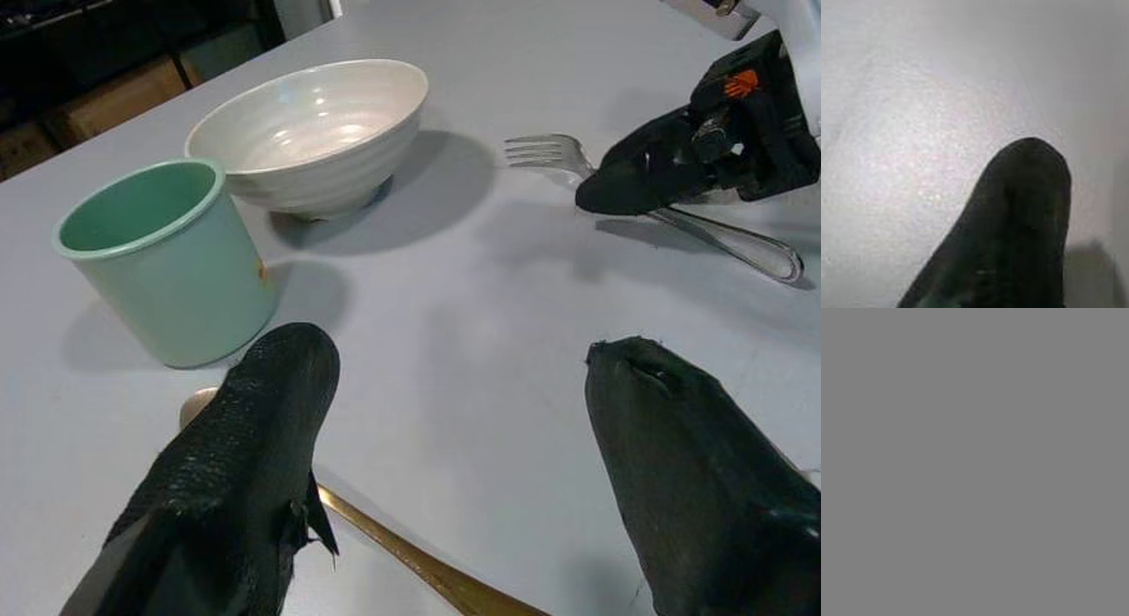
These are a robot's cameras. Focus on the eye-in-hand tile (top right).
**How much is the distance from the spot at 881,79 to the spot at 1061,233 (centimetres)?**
6.7 cm

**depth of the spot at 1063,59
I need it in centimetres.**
13.3 cm

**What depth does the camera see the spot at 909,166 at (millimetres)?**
130 mm

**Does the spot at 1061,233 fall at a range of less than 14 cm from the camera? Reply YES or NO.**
YES

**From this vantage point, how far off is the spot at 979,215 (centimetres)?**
8.1 cm

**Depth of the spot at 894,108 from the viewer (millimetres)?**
137 mm

